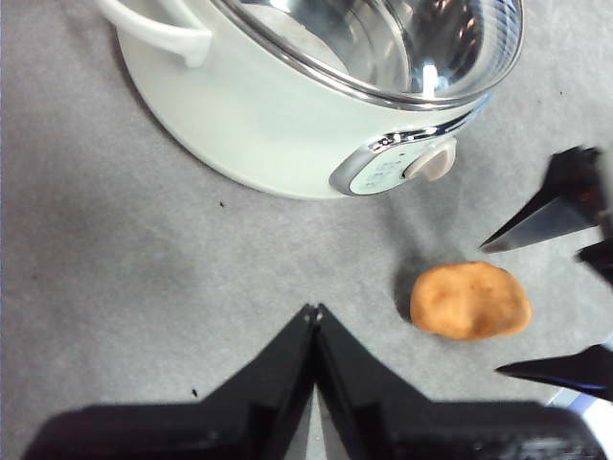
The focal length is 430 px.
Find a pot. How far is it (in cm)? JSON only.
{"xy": [279, 126], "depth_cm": 23.2}
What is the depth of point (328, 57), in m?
0.392
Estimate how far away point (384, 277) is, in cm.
34.5
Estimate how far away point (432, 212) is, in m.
0.390
